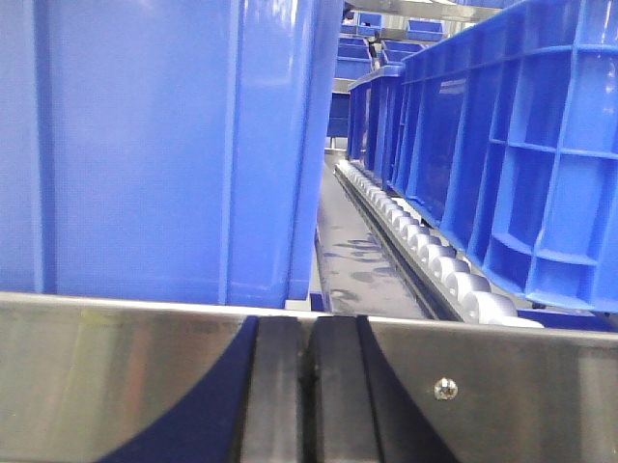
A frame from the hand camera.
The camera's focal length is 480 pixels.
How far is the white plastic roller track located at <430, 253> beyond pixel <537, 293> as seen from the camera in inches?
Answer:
3.3
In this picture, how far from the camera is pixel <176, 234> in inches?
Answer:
8.5
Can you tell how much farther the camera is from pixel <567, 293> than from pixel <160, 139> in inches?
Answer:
2.5
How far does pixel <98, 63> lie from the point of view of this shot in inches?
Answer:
7.7
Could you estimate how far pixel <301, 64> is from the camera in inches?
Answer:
8.1
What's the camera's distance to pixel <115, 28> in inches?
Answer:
7.5
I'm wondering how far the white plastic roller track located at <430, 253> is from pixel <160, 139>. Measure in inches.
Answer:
8.9
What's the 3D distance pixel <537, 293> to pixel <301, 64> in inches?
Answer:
7.3
